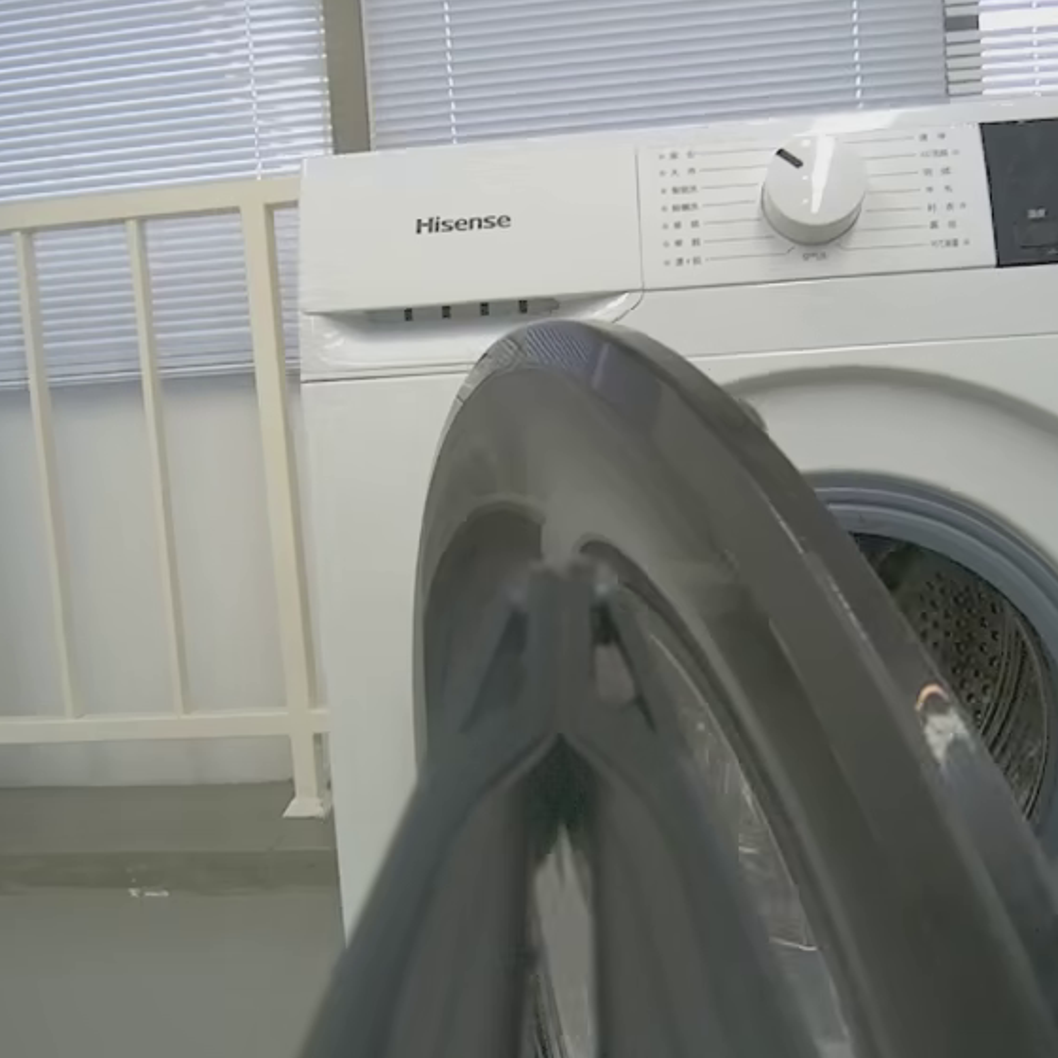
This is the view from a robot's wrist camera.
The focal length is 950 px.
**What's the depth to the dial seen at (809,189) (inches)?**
around 19.2 in

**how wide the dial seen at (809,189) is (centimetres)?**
around 5.3 cm

